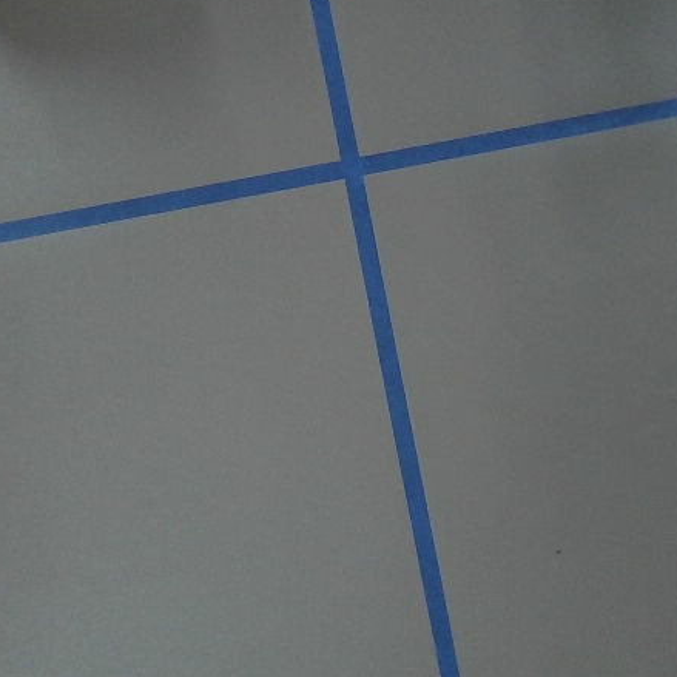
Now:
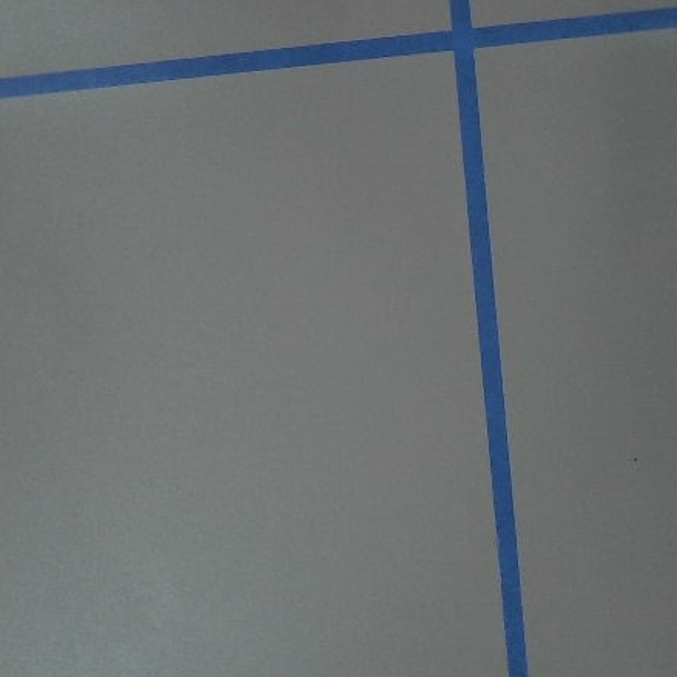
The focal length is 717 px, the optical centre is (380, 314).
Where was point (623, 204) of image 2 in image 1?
[518, 307]
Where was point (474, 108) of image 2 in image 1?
[369, 231]
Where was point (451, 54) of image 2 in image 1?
[342, 182]
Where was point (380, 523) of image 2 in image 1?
[318, 643]
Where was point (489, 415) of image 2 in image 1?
[414, 523]
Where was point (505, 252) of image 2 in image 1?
[412, 363]
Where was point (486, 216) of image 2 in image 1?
[391, 331]
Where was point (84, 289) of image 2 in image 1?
[2, 439]
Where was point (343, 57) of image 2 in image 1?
[240, 194]
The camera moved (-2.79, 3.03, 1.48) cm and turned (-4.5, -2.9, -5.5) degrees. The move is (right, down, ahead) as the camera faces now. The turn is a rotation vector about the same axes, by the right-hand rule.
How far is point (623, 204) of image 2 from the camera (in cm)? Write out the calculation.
In image 1: (518, 307)
Lens distortion: small
Without the rotation = (518, 307) rotated by (4.5, 2.9, 5.5) degrees = (559, 265)
Shift in x = 559 - 623 = -64 px
Pixels from centre = 559 - 380 = 179 px
Depth = (focal length * move right - pixels from centre * move ahead) / shift = (717 * (-2.79) - 179 * 1.48) / (-64) = (-2000.43 - 264.92) / (-64) = -2265.35 / (-64) = 35.4 cm
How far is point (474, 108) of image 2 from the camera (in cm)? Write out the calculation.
In image 1: (369, 231)
Lens distortion: small
Without the rotation = (369, 231) rotated by (4.5, 2.9, 5.5) degrees = (416, 174)
Shift in y = 174 - 108 = 66 px
Pixels from centre = 174 - 314 = -140 px
Depth = (focal length * move down - pixels from centre * move ahead) / shift = (717 * 3.03 - (-140) * 1.48) / 66 = (2172.51 - (-207.2)) / 66 = 2379.71 / 66 = 36.1 cm
